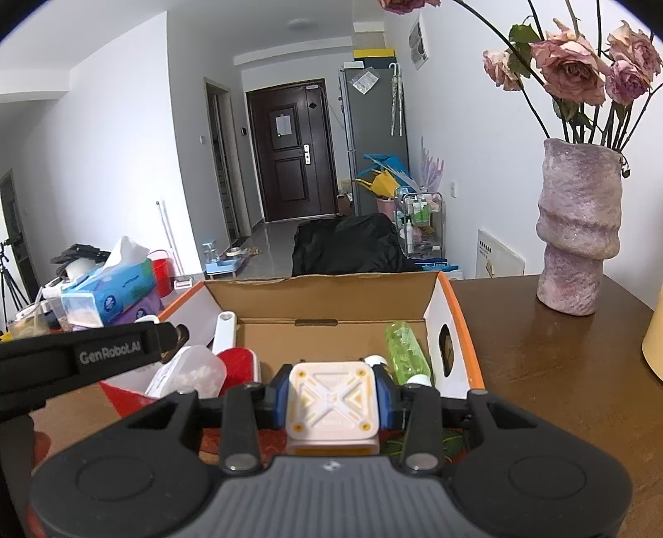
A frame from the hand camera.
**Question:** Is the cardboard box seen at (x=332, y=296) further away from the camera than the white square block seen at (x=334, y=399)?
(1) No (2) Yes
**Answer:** (2) Yes

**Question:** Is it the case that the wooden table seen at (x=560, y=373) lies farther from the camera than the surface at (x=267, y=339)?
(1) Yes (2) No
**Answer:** (2) No

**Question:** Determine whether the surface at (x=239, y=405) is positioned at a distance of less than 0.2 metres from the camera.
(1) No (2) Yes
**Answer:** (2) Yes

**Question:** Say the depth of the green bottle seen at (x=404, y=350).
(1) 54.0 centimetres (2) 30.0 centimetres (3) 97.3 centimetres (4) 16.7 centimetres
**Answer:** (2) 30.0 centimetres

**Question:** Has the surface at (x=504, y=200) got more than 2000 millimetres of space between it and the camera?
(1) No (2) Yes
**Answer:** (1) No

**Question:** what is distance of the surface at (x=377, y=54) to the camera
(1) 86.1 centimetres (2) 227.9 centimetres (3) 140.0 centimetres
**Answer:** (2) 227.9 centimetres

